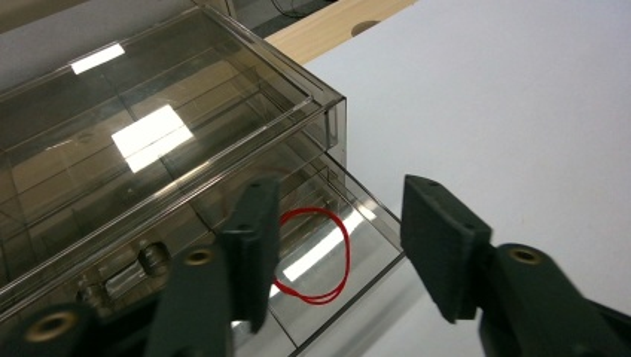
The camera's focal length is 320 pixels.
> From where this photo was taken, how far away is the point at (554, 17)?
360mm.
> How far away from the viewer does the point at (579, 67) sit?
310mm.
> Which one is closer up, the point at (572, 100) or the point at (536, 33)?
The point at (572, 100).
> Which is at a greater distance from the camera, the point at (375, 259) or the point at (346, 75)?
The point at (346, 75).
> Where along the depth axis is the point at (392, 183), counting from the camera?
249mm.
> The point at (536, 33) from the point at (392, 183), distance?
258mm.
